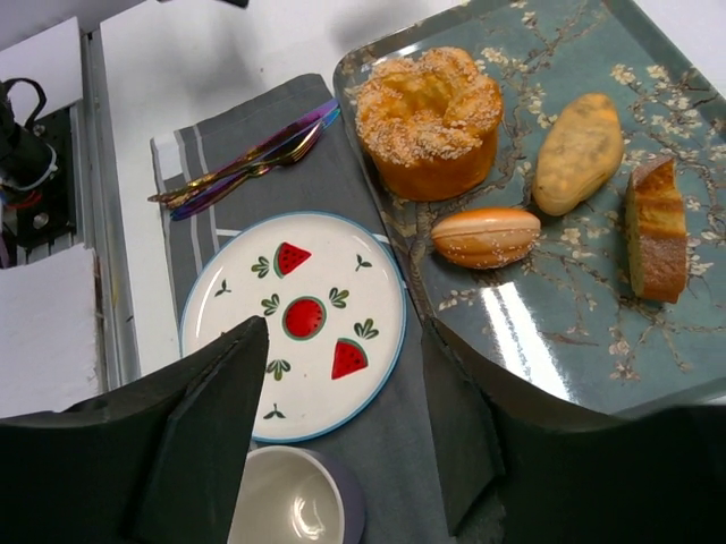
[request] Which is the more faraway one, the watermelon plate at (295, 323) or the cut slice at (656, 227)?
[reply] watermelon plate
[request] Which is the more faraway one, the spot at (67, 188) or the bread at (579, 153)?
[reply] spot at (67, 188)
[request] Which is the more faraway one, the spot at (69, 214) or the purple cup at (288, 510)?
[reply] spot at (69, 214)
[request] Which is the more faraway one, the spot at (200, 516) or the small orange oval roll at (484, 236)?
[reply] small orange oval roll at (484, 236)
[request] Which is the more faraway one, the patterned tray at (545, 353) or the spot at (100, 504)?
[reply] patterned tray at (545, 353)
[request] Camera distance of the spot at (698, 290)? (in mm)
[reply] 333
